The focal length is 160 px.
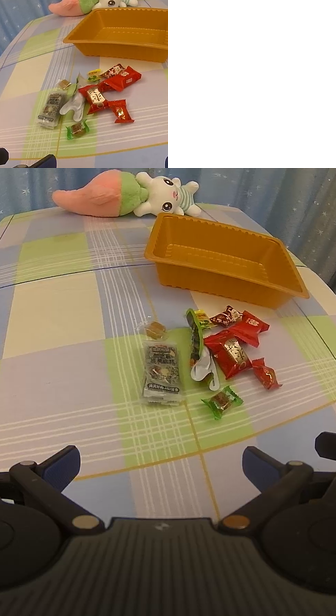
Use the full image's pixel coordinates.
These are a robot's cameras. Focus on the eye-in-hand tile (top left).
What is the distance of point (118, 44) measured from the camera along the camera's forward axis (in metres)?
0.34

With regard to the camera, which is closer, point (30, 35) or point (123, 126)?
point (123, 126)

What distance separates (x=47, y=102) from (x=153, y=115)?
0.21 metres

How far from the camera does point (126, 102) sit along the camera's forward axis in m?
0.30

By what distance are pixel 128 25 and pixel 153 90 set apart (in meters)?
0.28

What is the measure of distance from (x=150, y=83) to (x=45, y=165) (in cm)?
27.8

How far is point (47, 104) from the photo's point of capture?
33.3 centimetres

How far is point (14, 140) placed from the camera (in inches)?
12.76

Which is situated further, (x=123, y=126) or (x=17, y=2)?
(x=17, y=2)

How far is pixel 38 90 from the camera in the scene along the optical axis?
1.355ft

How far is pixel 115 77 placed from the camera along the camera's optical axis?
1.071ft

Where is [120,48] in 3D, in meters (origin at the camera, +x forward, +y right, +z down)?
(0.368, 0.080, -0.081)

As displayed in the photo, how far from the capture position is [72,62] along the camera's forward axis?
45.3cm

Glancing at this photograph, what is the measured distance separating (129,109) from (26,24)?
933 mm

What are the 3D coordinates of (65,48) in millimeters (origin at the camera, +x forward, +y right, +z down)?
(525, -62, -115)

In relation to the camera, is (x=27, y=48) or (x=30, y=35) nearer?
(x=27, y=48)

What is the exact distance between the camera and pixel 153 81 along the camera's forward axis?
1.054ft
